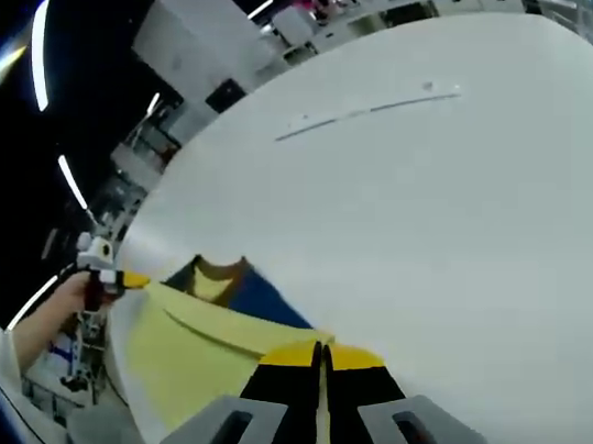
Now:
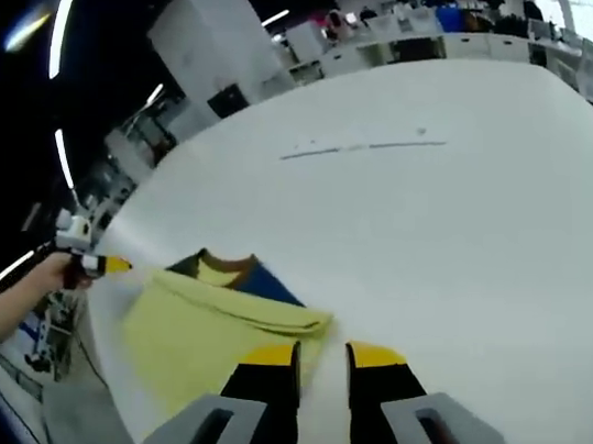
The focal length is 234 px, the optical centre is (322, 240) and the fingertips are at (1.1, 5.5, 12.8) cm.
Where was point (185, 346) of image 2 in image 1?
[183, 367]
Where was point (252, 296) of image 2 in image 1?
[241, 307]
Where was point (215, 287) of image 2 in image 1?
[204, 301]
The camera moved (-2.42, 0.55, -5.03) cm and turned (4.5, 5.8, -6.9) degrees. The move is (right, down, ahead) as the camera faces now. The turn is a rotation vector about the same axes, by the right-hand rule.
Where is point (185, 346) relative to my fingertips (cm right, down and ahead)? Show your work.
In image 1: (183, 367)
Lens distortion: too large to triangulate
Estimated depth ≈ 23.0 cm
Right of the camera ≈ -16.9 cm
Down from the camera ≈ 13.1 cm
From the fingertips = (right, down, depth) − fingertips = (-16.9, 13.1, 23.0) − (1.1, 5.5, 12.8) = (-18.0, 7.6, 10.2) cm
Is that point where the fingertips would close? no
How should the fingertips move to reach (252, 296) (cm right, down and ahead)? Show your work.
In image 1: (241, 307)
Lens distortion: small
With the camera's turn undone = (241, 307) rotated by (-4.5, -5.8, 6.9) degrees = (202, 318)
Parallax in x = 202 − 252 = -50 px
Pixels from centre = 202 − 322 = -120 px
Depth = (focal length × move right − pixels from centre × move ahead) / parallax = (234 × (-2.42) − (-120) × (-5.03)) / (-50) = (-566.28 − 603.6) / (-50) = -1169.88 / (-50) = 23.4 cm
Right of the camera ≈ -7.4 cm
Down from the camera ≈ 5.9 cm
From the fingertips = (right, down, depth) − fingertips = (-7.4, 5.9, 23.4) − (1.1, 5.5, 12.8) = (-8.5, 0.4, 10.6) cm
Is that point where the fingertips would close? no
